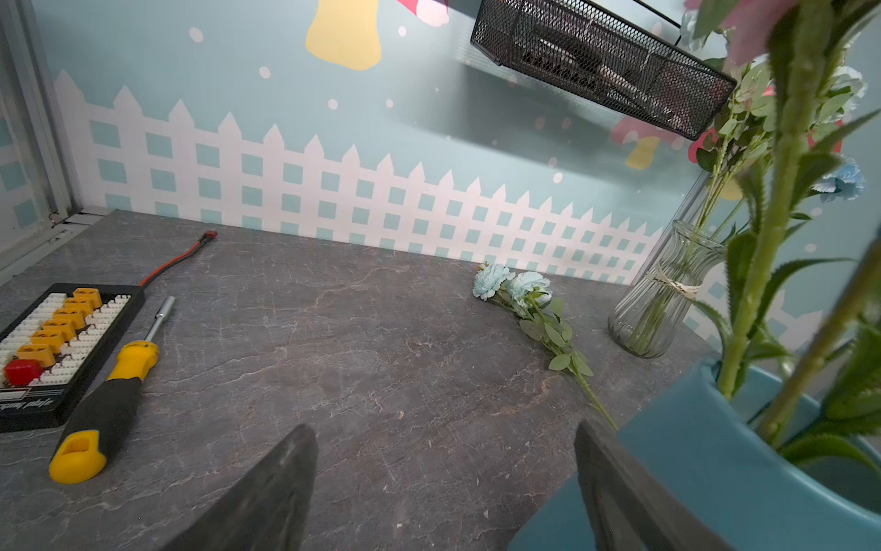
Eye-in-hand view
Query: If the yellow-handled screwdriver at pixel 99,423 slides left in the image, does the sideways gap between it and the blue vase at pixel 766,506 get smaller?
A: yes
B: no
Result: B
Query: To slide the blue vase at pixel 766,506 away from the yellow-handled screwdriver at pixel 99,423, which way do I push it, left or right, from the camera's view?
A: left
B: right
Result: B
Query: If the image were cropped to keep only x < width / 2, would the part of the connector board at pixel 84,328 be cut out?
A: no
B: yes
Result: A
